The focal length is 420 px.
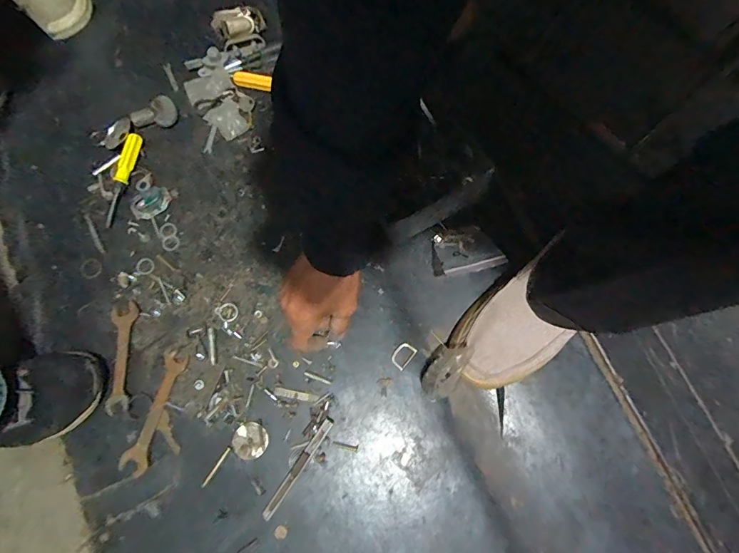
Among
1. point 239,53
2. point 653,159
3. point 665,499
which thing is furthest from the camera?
point 239,53

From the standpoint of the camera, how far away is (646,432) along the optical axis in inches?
18.13

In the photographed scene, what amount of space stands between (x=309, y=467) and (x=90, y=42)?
663 mm

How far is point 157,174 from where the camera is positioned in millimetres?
557

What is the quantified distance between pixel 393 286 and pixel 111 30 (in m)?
0.564

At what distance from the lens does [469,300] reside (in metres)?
0.513

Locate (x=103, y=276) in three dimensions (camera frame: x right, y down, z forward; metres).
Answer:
(-0.333, 0.000, 0.524)

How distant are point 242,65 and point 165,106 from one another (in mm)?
121

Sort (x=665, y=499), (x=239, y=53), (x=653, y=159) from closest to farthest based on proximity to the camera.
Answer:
(x=665, y=499)
(x=653, y=159)
(x=239, y=53)

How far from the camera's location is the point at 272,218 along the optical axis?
1.811 feet

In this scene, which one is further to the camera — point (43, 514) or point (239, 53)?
point (239, 53)

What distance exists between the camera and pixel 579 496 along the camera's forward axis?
0.453m

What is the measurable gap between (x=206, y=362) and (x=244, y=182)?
0.781 feet

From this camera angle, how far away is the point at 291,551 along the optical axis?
0.438 metres

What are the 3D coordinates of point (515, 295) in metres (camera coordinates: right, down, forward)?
(0.158, 0.020, 0.452)

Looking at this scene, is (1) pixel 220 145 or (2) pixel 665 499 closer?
(2) pixel 665 499

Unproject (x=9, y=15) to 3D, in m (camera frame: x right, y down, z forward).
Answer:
(-0.470, -0.342, 0.547)

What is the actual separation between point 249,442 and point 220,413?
0.046 m

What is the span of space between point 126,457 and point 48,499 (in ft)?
0.303

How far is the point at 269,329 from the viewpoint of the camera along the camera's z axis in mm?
506

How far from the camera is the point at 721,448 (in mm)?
456

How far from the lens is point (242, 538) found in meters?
0.440

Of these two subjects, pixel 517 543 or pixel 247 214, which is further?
pixel 247 214
